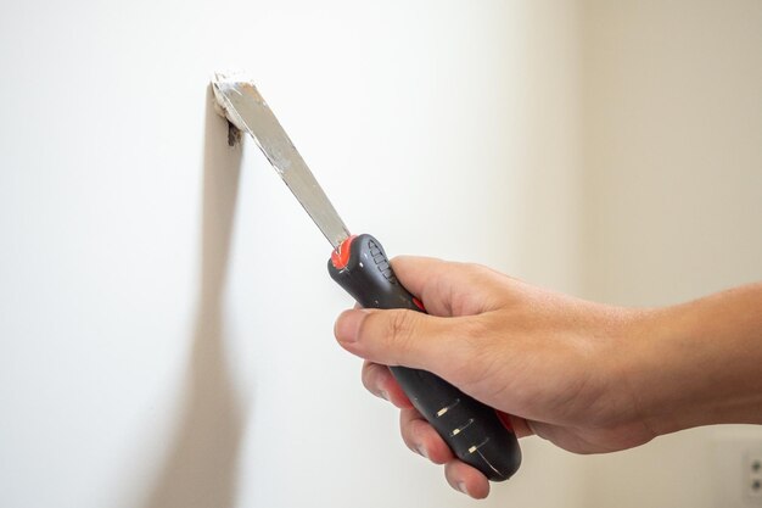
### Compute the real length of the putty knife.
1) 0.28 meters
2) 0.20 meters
2

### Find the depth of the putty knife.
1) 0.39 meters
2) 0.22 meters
1

